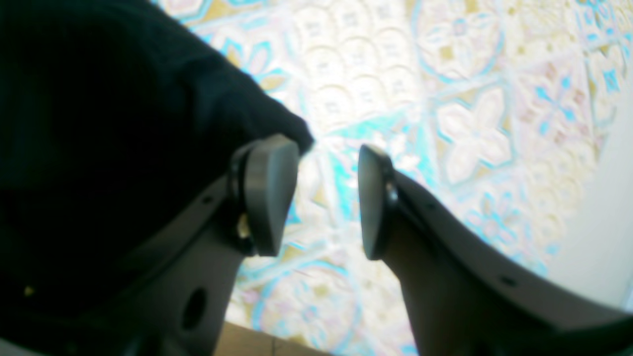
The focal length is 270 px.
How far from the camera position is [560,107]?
10.07 inches

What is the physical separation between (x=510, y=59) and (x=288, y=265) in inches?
10.12

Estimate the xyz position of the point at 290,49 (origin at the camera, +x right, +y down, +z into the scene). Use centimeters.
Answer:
(-1.8, -8.9, 18.8)

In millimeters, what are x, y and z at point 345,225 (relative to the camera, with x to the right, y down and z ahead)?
(23, 38, 215)

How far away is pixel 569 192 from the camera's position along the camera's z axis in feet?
0.90

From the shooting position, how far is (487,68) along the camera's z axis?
0.749 ft

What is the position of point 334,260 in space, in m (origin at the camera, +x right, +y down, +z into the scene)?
(0.014, 0.066, 0.217)

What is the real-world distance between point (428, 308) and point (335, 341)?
0.602ft

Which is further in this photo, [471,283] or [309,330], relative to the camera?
[309,330]

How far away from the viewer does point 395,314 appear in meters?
0.23

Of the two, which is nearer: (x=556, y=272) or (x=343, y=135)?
(x=343, y=135)

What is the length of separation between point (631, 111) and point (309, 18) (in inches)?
14.25

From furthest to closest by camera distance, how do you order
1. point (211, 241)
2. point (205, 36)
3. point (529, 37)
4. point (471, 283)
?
point (529, 37), point (205, 36), point (211, 241), point (471, 283)

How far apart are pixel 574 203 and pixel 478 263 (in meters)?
0.32

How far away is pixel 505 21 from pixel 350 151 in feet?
0.58

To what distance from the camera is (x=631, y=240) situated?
0.32 metres

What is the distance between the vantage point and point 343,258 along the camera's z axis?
0.22 m

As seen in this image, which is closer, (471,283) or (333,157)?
(471,283)

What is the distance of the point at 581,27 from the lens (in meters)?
0.25

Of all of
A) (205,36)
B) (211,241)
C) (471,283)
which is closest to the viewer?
(471,283)

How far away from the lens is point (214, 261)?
3.11 inches

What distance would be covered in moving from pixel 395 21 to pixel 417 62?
35mm

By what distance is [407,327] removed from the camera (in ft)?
0.78
